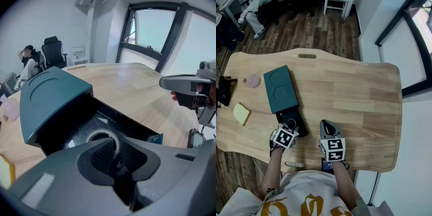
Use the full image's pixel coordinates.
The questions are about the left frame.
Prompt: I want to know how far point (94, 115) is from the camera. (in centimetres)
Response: 15 cm

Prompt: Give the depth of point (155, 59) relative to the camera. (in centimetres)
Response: 63 cm

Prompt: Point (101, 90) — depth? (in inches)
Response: 9 in

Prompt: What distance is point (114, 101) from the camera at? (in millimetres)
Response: 197 mm

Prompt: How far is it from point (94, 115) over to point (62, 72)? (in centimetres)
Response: 16 cm

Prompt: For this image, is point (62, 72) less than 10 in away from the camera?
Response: yes

